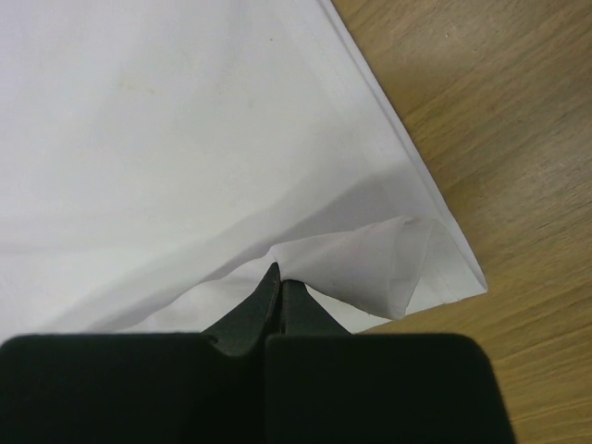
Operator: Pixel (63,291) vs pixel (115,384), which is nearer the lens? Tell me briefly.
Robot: Of the two, pixel (63,291) and pixel (115,384), the one nearest the camera is pixel (115,384).
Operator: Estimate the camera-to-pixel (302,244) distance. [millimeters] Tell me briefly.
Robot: The depth of pixel (302,244) is 163mm.
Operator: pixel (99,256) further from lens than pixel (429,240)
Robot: yes
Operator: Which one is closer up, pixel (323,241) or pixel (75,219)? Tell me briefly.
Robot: Between pixel (323,241) and pixel (75,219), the lens is nearest to pixel (323,241).
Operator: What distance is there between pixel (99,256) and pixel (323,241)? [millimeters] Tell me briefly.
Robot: The actual distance between pixel (99,256) and pixel (323,241) is close to 179mm.
